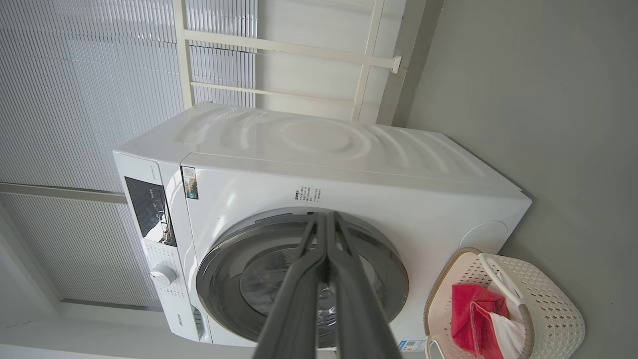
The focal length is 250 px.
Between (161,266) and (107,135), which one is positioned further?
(107,135)

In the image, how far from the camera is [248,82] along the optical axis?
128.0 centimetres

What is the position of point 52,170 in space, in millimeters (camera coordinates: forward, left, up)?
(1491, 1697, 198)

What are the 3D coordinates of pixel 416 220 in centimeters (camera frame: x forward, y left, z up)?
(48.3, -19.3, -3.8)

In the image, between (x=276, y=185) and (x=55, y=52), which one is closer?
(x=276, y=185)

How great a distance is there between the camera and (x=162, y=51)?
49.64 inches

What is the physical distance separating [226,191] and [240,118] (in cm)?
32.3

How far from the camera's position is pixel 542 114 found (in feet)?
1.63

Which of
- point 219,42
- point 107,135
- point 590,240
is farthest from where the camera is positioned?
point 107,135

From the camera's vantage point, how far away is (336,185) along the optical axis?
1.453 ft

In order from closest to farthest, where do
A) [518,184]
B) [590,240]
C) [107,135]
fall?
[590,240]
[518,184]
[107,135]

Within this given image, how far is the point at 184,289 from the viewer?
1.844ft

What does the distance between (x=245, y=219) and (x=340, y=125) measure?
0.43 metres

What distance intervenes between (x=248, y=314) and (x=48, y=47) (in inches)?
69.58

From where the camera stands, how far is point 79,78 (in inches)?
49.90

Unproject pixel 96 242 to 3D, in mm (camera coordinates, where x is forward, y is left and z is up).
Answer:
(1799, 1667, -307)

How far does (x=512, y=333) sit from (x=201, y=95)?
153.2cm

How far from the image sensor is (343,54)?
1.20 metres

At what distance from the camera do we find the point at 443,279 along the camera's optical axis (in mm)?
550

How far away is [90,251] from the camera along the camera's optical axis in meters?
1.83

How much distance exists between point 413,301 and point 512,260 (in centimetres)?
23.5

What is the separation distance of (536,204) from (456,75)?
553 millimetres
